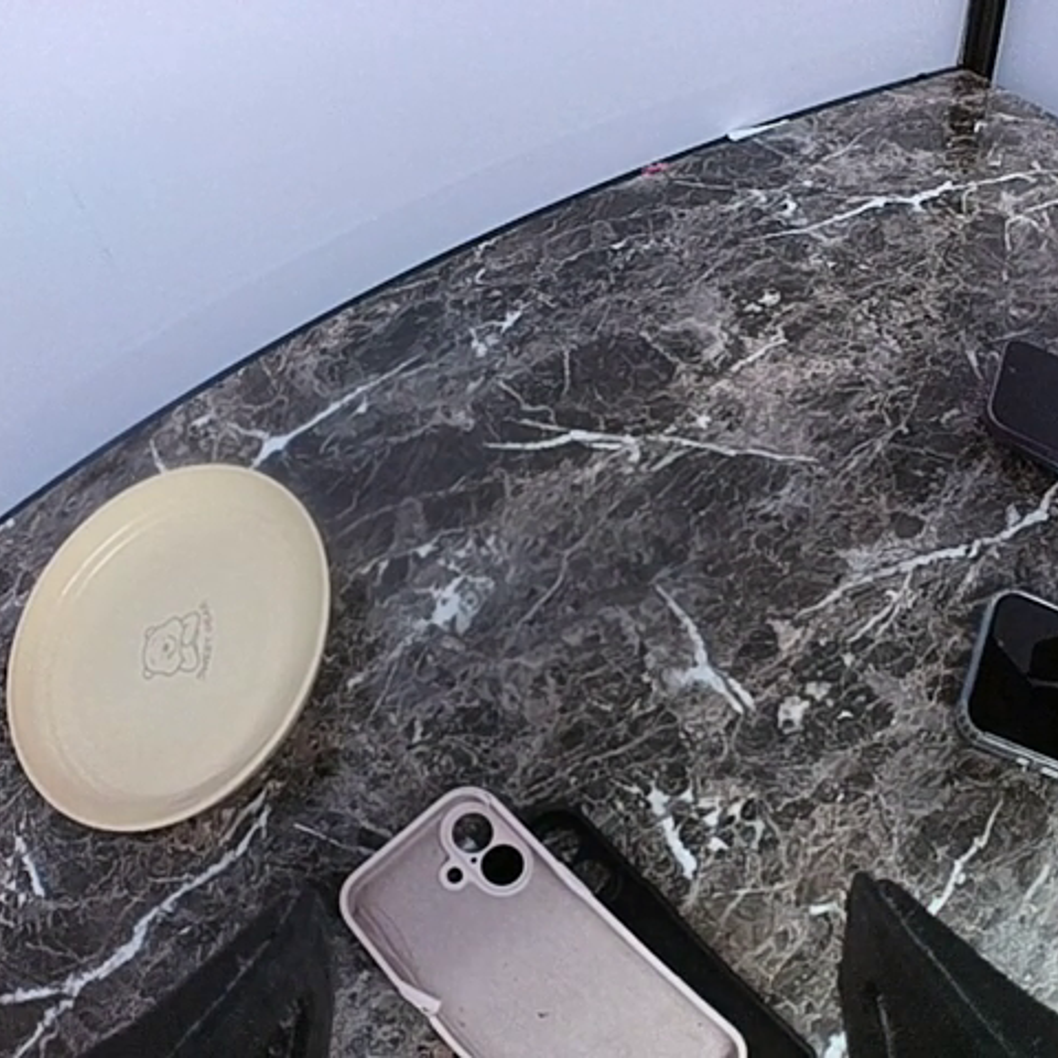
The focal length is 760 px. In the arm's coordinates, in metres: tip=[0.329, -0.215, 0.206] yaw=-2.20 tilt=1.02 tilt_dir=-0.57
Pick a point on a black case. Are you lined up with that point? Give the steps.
Black case: pixel (673, 931)
Going straight down, the gripper lands at: (640, 967)
Error right in the image ≈ 0.012 m
Error up in the image ≈ 0.014 m
Image right, in the arm's axes = (cos(yaw), sin(yaw)) = (cos(-2.20), sin(-2.20)) = (-0.589, -0.808)
Image up, in the arm's axes = (-sin(yaw), cos(yaw)) = (0.808, -0.589)
Move = error right × image right + error up × image up = 0.012 × (-0.589, -0.808) + 0.014 × (0.808, -0.589) = (0.004, -0.018) m
Target = tip + move = (0.329, -0.215) + (0.004, -0.018) = (0.333, -0.233) m
Distance to move = √(0.004² + (-0.018)²) = 0.018 m
Lined up (within 0.02 m)? 0.018 < 0.02, so yes
